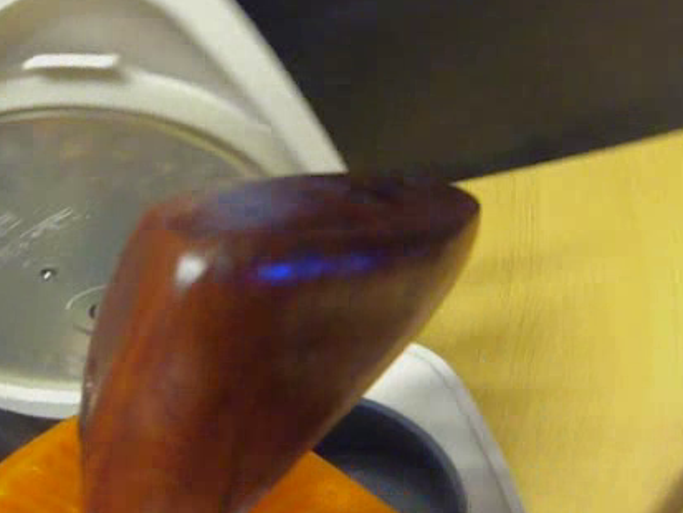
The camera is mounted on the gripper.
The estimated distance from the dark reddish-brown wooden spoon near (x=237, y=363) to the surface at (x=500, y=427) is 366 mm.
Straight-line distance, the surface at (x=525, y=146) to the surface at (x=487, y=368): 203 mm.
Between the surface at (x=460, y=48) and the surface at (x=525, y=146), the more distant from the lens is the surface at (x=525, y=146).
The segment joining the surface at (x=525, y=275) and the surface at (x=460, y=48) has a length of 217 mm.
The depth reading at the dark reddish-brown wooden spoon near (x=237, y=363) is 53 mm.
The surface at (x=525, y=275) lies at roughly 439 mm from the camera.
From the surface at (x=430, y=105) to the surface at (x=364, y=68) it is 67 mm.
